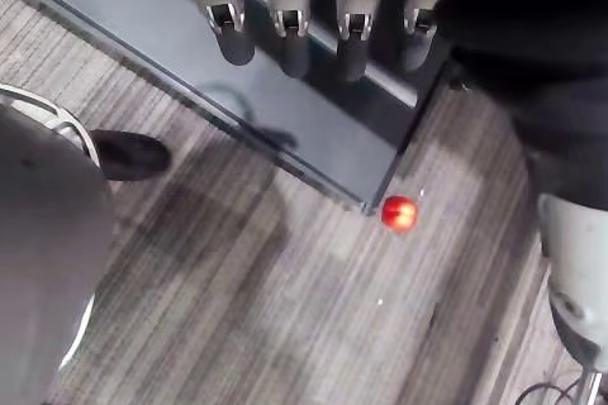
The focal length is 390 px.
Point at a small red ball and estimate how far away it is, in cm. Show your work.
Location: (400, 211)
Edges: (380, 214), (418, 214)
Span in pixels = 418 - 380 = 38 px
True span ≈ 6.4 cm
Depth = focal length × true span / span in pixels = 390 × 6.4 / 38 = 65.7 cm
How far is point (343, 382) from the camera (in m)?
0.638
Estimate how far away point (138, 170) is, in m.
0.546
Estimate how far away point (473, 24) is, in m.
0.066
